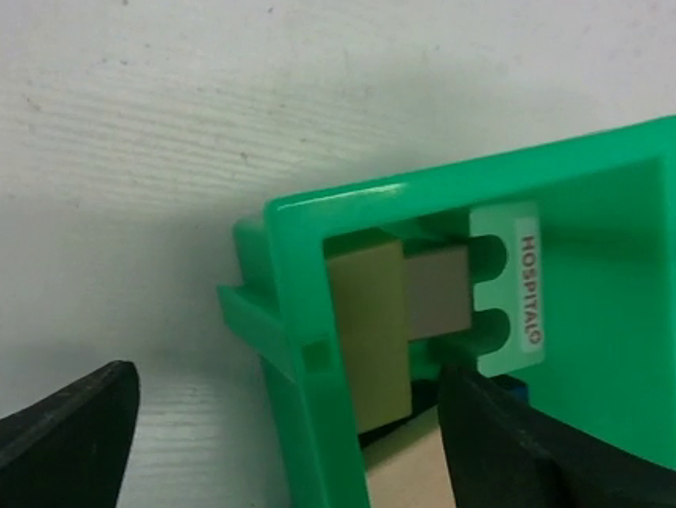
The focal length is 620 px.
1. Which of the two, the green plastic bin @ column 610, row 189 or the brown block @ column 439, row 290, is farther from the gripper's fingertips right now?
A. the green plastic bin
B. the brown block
A
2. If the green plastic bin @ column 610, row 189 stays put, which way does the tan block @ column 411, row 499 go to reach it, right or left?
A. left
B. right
B
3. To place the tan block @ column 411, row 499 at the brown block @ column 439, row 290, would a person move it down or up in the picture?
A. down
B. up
B
